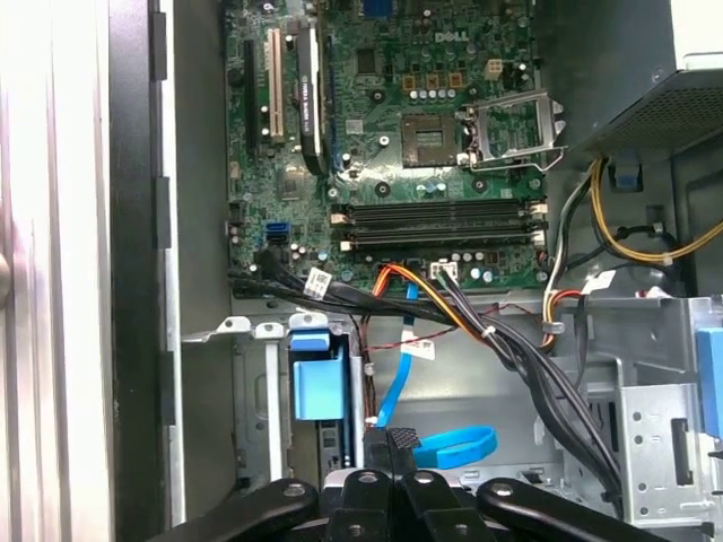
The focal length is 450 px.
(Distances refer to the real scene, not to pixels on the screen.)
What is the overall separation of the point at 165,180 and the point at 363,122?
7.68 inches

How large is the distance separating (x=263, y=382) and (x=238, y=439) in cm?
4.9

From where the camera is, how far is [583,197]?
0.350m

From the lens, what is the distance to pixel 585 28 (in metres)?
0.286

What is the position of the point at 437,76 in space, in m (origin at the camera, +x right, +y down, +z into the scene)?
(0.062, -0.157, 0.351)

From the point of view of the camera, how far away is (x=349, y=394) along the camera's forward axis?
0.696 ft

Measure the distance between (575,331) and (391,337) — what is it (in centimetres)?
11.8

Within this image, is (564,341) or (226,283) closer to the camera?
(564,341)

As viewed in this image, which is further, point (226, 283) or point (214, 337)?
point (226, 283)

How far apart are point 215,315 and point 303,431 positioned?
0.380 ft

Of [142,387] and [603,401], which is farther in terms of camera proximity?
[603,401]

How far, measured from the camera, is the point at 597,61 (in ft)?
0.898

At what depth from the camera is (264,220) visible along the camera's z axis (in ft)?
1.138

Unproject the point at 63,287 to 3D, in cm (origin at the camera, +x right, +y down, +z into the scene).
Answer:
(-24.4, 0.9, 36.7)

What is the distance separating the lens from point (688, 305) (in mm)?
198

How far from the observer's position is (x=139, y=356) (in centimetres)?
18.6

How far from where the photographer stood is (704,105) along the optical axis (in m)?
0.245
